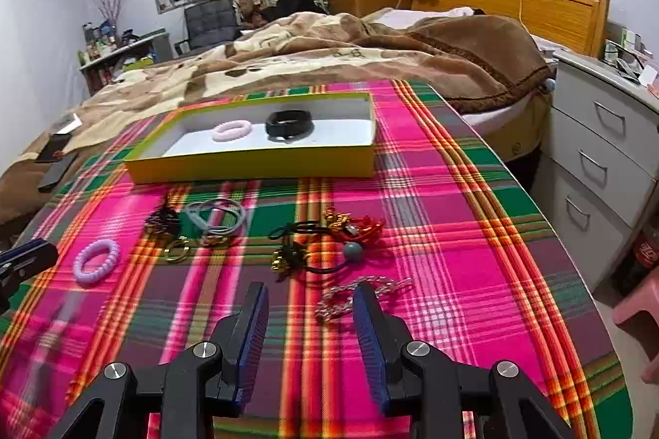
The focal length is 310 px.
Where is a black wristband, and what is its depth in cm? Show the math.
Location: (286, 125)
Opposite edges: (265, 128), (311, 120)
Apparent size = sqrt((311 - 265)^2 + (128 - 120)^2) = 47 px
True size: about 5.5 cm
Distance from the camera = focal length * true size / apparent size = 310 * 5.5 / 47 = 36.3 cm
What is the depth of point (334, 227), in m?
0.217
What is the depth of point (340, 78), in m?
0.729
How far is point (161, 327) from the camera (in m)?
0.173
